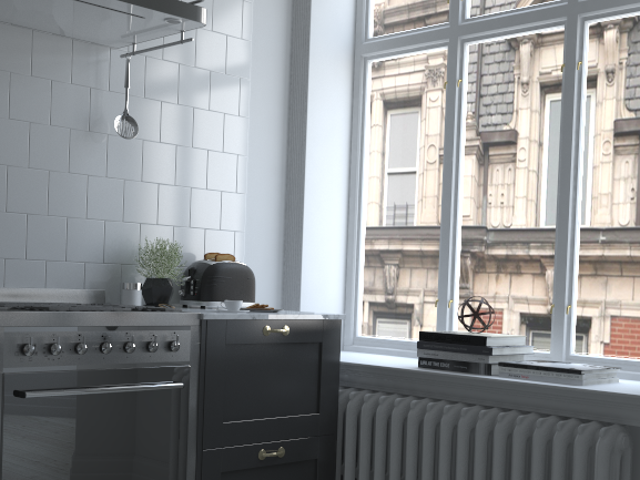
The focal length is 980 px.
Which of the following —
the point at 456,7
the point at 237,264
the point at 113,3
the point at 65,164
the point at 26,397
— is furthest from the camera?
the point at 456,7

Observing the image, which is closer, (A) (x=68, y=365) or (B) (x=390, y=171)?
(A) (x=68, y=365)

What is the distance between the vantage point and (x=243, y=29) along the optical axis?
14.3ft

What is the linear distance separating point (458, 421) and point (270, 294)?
125 centimetres

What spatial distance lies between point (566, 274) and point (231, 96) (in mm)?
1598

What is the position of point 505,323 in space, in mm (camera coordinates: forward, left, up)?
(4094, -770, -347)

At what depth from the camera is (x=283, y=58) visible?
14.8ft

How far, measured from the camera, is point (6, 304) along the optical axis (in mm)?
3186

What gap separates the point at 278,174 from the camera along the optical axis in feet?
14.7

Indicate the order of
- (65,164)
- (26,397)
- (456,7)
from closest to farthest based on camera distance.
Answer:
1. (26,397)
2. (65,164)
3. (456,7)

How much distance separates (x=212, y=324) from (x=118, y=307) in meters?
0.33

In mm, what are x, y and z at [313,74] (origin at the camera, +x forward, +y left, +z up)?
(4533, 31, 747)

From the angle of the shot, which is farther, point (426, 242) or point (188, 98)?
point (426, 242)

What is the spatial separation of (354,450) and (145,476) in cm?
98

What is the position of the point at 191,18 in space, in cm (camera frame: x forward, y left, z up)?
(342, 44, 76)

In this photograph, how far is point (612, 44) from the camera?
3847 millimetres

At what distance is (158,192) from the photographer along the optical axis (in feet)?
13.1

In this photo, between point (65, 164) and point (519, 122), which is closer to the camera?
point (65, 164)

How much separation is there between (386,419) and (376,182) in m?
1.29

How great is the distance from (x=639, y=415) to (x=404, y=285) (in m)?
1.52

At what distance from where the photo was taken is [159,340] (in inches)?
128

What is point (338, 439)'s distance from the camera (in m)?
3.92

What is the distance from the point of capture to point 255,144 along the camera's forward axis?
4393 millimetres
